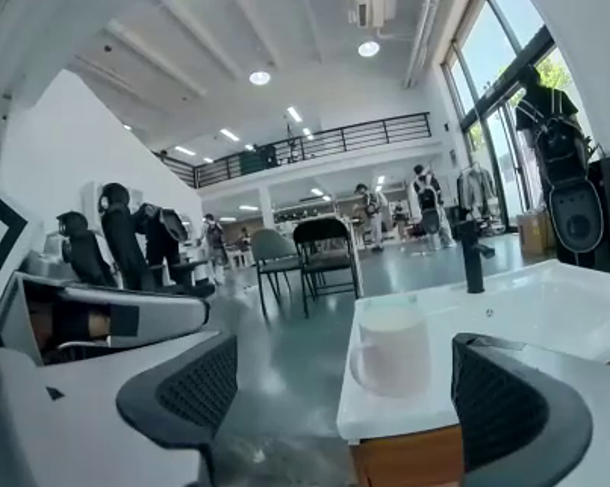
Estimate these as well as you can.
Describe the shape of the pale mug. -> The mug is roughly cylindrical, with a handle on its side.
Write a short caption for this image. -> Gripper's view of a mug beside a sink in a busy workspace
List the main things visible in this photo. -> The photo shows a mug, a white sink with a black faucet, folding chairs, people, large windows, a railed balcony, ceiling lights and dark gripper jaws.
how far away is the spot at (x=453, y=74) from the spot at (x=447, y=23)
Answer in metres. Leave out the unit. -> 1.37
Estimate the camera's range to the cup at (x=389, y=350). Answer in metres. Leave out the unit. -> 0.23
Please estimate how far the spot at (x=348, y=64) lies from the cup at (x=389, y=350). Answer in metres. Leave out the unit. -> 7.45
